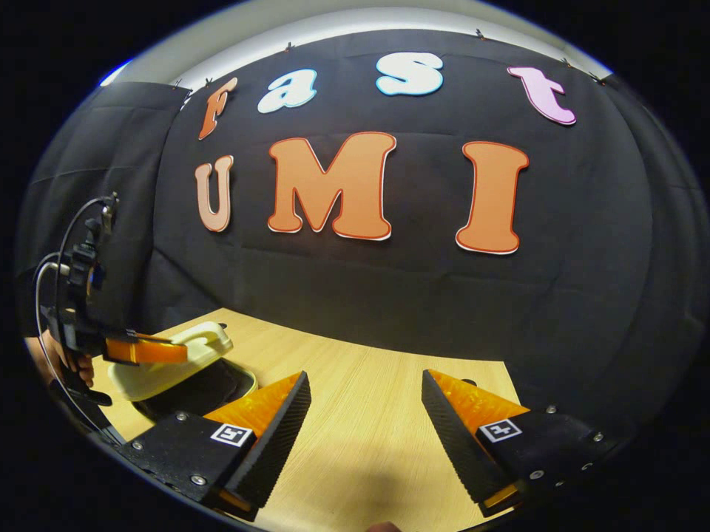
As for the point at (384, 286) and the point at (378, 151), the farther away is the point at (384, 286).
As for the point at (387, 361) and the point at (426, 219), the farther away is the point at (387, 361).
Along the camera's viewing axis, the point at (538, 383) is 536 millimetres out.
From the look of it, the point at (498, 367) is 563 millimetres from the camera.
Relative to the camera, the point at (515, 349) sits at a depth of 548 millimetres.
The vector from the point at (378, 151) to the point at (515, 349) has a length of 734 millimetres.
